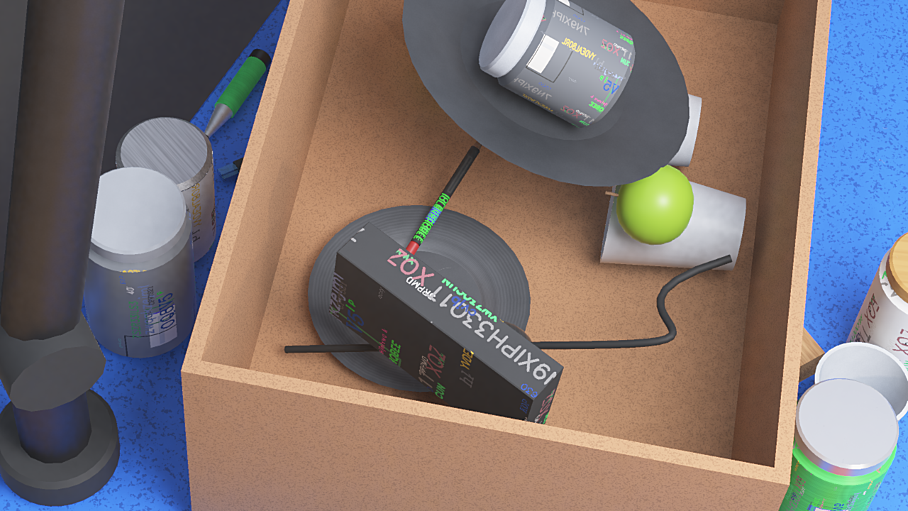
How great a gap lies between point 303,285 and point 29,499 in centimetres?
27.9

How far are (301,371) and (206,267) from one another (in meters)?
0.125

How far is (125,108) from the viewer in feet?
6.754

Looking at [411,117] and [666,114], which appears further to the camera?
[411,117]

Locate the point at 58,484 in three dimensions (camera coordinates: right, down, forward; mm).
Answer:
(-287, 166, 1469)

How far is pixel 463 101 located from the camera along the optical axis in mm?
1503

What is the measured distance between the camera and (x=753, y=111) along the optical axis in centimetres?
175.3

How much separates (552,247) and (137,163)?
1.141ft

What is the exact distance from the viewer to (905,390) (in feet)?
4.997

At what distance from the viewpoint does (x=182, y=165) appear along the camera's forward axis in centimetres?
154.4

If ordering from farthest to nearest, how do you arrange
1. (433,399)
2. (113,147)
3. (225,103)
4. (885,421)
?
(113,147) → (225,103) → (433,399) → (885,421)

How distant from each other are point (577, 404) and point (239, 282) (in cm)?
30.3

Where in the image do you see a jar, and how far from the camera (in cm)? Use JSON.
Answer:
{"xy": [840, 447], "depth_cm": 140.3}

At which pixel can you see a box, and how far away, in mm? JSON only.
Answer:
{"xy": [439, 331], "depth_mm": 1425}

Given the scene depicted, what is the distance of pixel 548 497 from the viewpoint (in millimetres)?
1367

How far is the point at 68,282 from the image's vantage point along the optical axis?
1303 mm

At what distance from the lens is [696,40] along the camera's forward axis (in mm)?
1794

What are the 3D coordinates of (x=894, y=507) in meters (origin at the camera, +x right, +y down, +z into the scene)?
(0.337, 0.193, 1.545)

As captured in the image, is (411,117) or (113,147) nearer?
(411,117)
